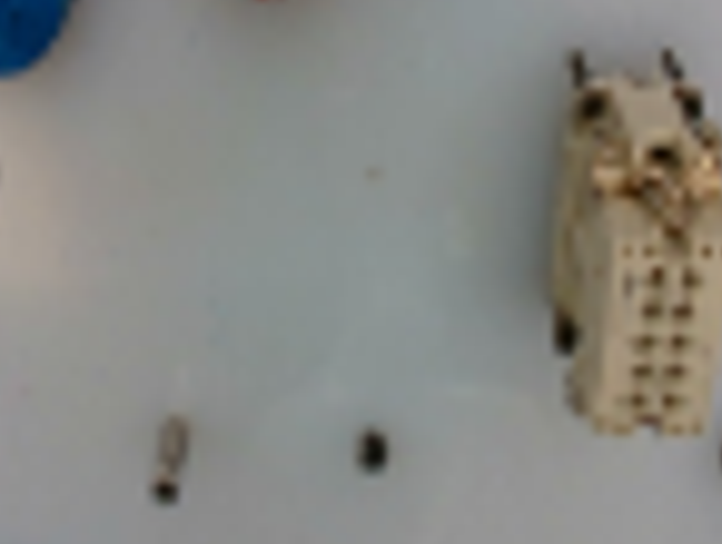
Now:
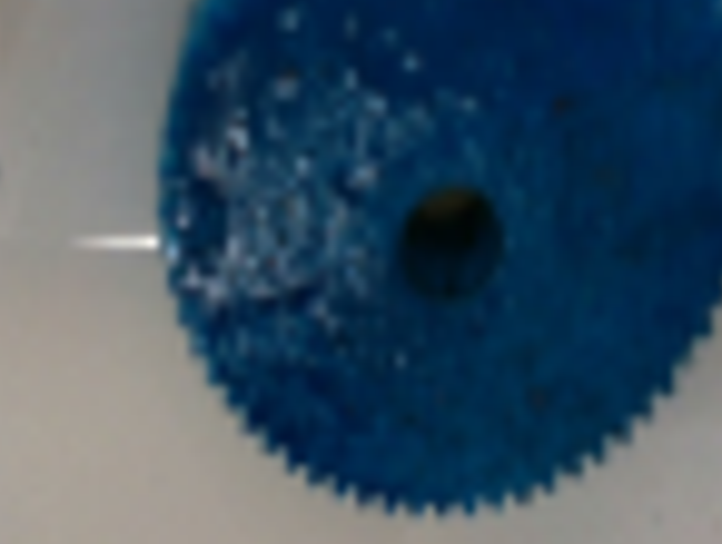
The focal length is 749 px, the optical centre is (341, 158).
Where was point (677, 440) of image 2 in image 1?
out of view
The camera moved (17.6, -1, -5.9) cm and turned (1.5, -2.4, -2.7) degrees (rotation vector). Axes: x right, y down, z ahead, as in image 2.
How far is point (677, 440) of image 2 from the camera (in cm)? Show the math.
In image 1: out of view, so can't triangulate
Depth by eye ≈ 36.8 cm
